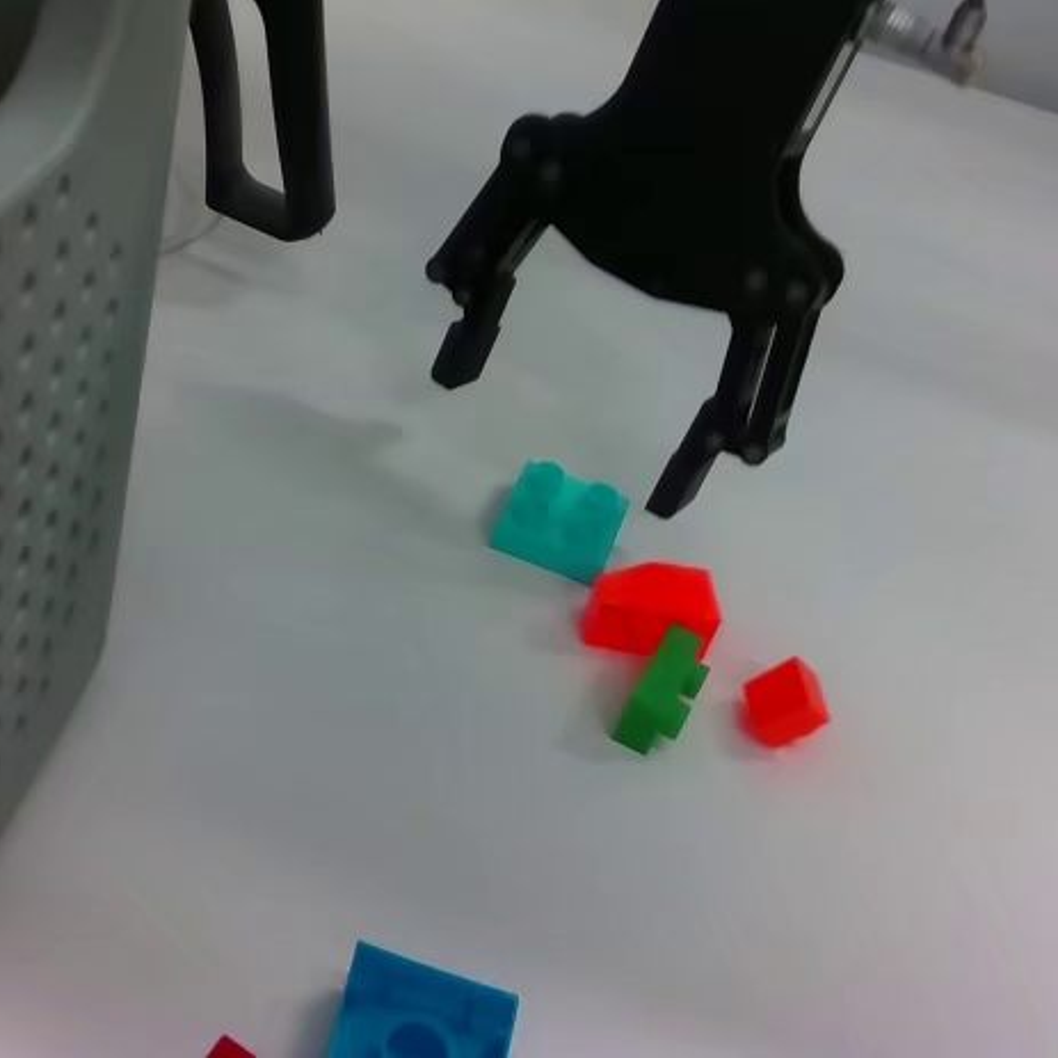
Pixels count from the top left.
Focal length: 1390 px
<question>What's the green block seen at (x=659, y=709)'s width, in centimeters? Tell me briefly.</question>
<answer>Edge to edge, the green block seen at (x=659, y=709) spans 1.2cm.</answer>
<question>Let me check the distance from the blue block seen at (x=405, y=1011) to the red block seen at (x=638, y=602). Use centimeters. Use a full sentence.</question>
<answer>The 3D distance between the blue block seen at (x=405, y=1011) and the red block seen at (x=638, y=602) comes to 12.6cm.</answer>
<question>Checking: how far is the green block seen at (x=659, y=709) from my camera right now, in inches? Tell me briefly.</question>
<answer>The depth of the green block seen at (x=659, y=709) is 12.5in.</answer>
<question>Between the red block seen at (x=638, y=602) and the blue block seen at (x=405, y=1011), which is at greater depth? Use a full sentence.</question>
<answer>Seen from the camera, of the red block seen at (x=638, y=602) and the blue block seen at (x=405, y=1011) the further one is the red block.</answer>
